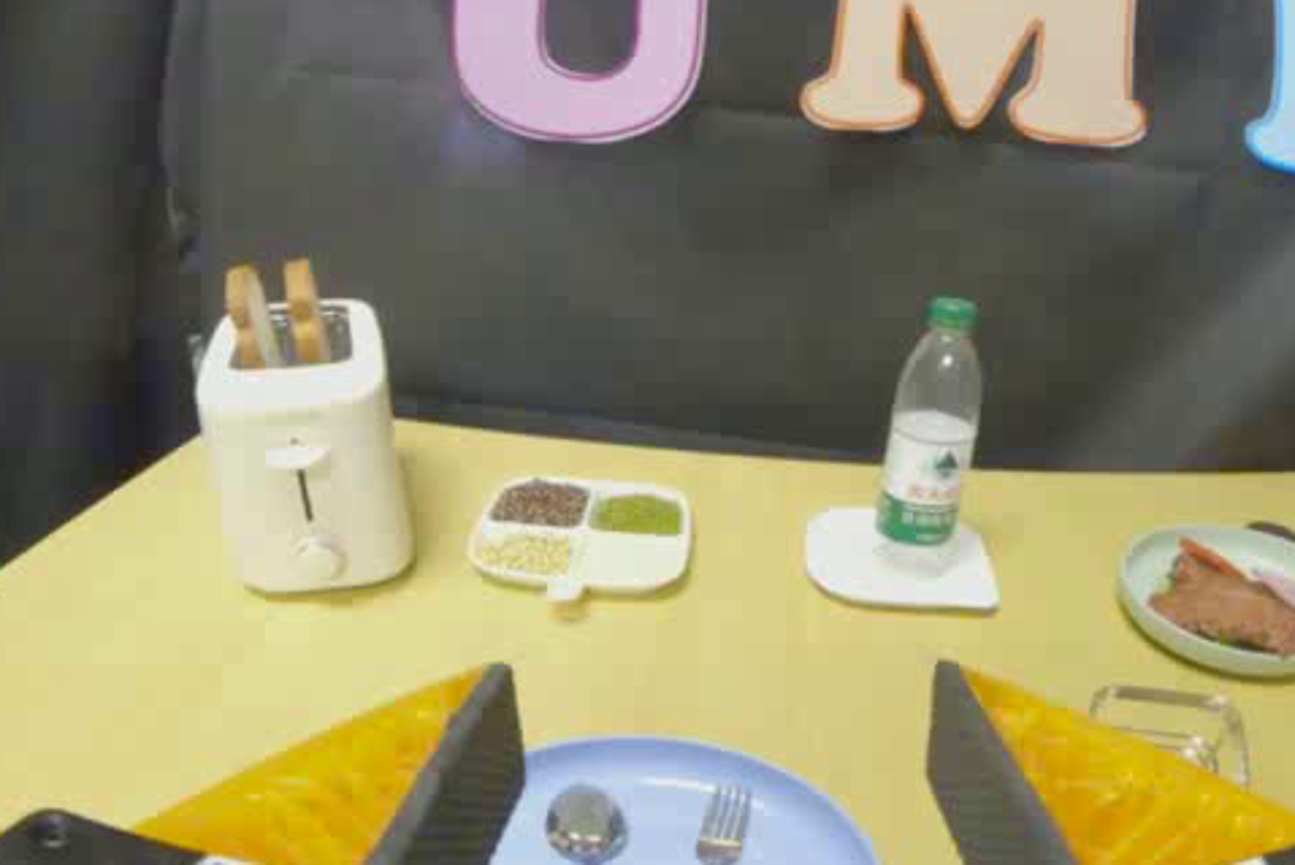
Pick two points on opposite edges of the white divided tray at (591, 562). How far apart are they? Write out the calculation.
Real size ≈ 16.0 cm
Opposite edges: (470, 538), (692, 538)
Size in pixels = 692 - 470 = 222 px
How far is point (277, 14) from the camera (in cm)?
80.2
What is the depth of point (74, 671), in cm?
38.3
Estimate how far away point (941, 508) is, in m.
0.615
